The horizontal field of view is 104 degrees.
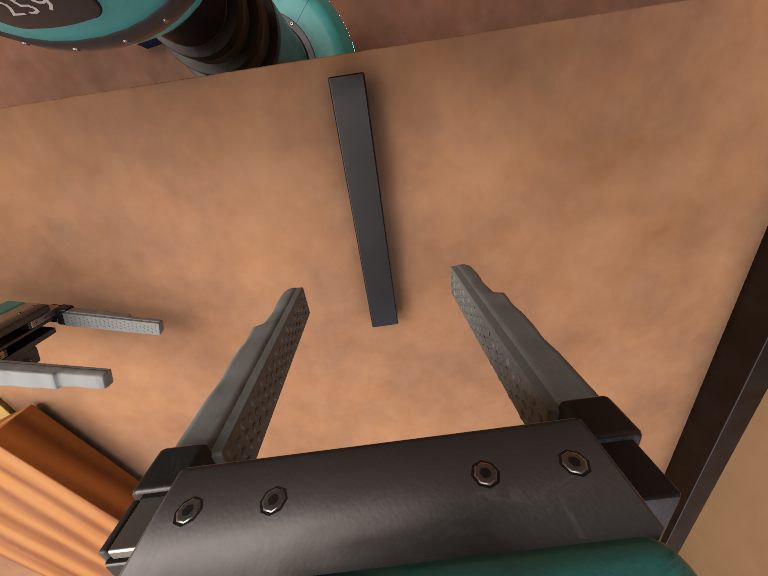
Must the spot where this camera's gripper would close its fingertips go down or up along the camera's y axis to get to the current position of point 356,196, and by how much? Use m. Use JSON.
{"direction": "up", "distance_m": 0.101}

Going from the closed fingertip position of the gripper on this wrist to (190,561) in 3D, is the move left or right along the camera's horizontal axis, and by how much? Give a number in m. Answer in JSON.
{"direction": "left", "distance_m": 0.026}

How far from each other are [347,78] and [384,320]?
0.877 ft

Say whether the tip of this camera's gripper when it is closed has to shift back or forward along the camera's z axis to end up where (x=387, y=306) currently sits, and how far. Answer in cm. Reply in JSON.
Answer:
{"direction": "forward", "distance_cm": 21.9}

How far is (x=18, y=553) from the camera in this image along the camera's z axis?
510mm

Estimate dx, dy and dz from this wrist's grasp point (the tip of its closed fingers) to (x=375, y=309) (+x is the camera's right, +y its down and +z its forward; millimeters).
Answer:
(-8, 27, 220)

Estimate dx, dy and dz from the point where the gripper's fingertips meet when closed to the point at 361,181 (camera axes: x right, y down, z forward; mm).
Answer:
(-21, -115, 153)

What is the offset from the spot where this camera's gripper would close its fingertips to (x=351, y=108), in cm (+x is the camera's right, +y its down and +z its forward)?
(-2.9, -17.6, 12.4)

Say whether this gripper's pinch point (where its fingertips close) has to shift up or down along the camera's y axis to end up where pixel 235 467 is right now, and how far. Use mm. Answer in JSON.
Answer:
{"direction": "down", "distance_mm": 34}

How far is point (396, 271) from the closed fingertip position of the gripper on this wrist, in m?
0.228

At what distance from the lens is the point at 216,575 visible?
44 millimetres

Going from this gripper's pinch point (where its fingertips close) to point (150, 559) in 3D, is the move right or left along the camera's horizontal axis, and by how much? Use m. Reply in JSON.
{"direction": "left", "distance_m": 0.033}

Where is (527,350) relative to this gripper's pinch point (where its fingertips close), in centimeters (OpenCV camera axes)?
(4.7, 1.8, -7.6)

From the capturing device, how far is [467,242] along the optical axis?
381 millimetres

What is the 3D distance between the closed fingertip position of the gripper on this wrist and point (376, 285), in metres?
0.206

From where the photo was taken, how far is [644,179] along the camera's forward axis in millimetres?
357

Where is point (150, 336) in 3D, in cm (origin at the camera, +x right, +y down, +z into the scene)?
(-32.6, 6.8, 41.9)

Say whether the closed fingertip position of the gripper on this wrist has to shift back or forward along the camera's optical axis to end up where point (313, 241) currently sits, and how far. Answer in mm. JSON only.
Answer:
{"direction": "forward", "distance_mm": 204}

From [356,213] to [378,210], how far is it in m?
0.025

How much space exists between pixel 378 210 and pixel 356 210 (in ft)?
0.080
